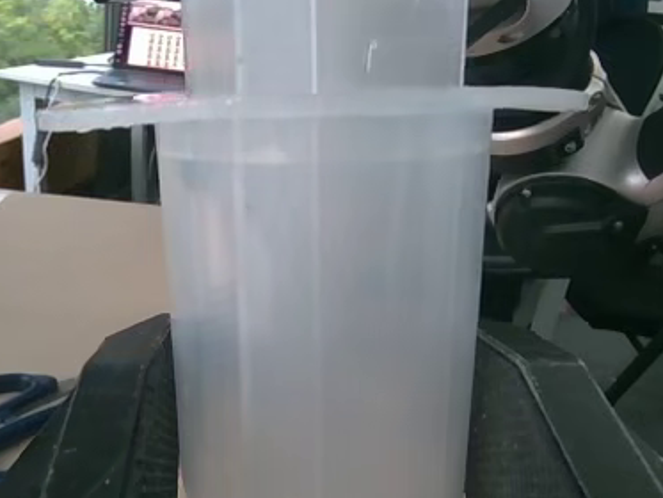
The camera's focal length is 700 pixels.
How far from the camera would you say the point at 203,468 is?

Its depth is about 8.4 centimeters.

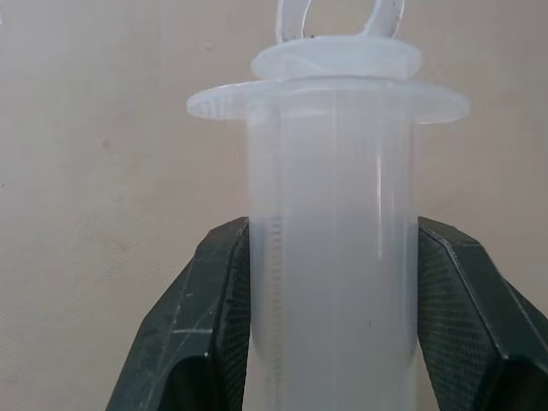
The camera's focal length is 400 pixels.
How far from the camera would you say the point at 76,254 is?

Its depth is about 11.7 centimeters.

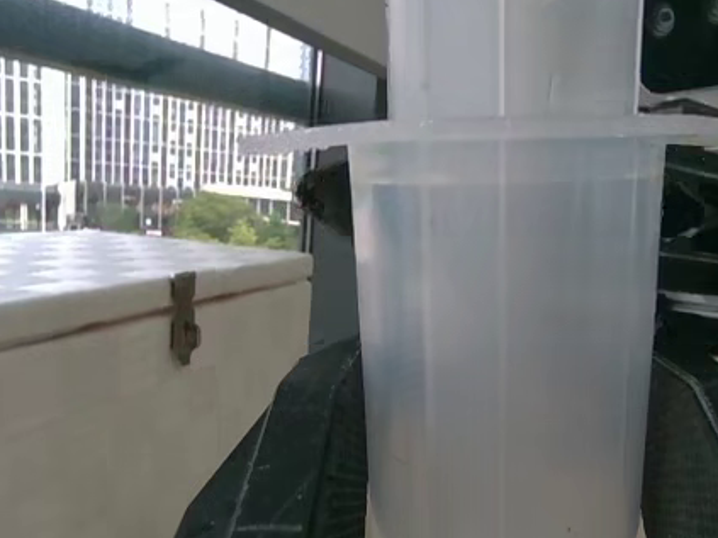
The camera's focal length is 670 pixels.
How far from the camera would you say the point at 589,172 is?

Its depth is about 7.2 centimeters.

